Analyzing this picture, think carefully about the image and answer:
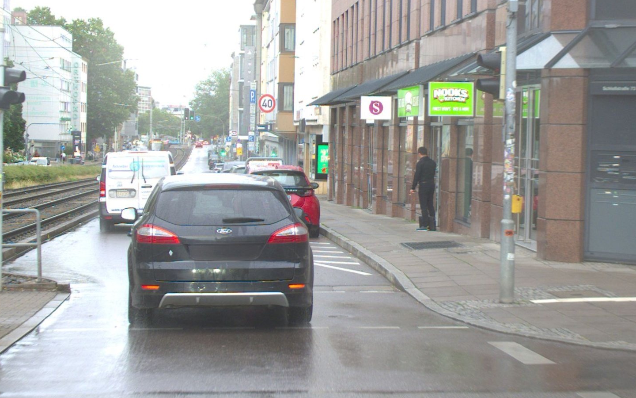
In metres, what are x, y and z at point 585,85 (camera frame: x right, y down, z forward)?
(3.70, -1.56, 21.00)

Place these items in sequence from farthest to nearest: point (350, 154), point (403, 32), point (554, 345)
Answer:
point (350, 154) > point (403, 32) > point (554, 345)

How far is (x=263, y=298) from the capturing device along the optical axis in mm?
13617

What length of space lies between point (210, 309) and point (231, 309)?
0.20 m

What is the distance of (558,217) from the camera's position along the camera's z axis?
2134cm

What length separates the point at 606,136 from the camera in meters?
21.0

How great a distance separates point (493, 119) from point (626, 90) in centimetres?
603

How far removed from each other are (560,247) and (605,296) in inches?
175

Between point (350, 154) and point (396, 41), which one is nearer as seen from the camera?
point (396, 41)

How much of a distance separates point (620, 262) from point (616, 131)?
178 centimetres

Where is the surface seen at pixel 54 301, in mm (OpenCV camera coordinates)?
(-2939, 1134, 16870)

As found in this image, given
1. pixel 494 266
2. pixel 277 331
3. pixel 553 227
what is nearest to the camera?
pixel 277 331

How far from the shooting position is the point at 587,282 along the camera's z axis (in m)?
18.7

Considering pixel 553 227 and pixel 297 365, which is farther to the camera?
pixel 553 227

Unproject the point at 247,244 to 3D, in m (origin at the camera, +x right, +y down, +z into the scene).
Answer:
(-0.63, 0.40, 13.61)

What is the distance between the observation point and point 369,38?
49.6 metres

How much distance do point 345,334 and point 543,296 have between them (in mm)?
4129

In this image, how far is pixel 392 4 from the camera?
4270cm

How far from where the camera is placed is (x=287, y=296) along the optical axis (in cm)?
1371

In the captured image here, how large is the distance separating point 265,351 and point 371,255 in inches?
441

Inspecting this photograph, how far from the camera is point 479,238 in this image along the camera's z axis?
25.4 meters

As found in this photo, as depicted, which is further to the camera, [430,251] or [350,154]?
[350,154]

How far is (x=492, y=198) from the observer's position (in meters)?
26.5
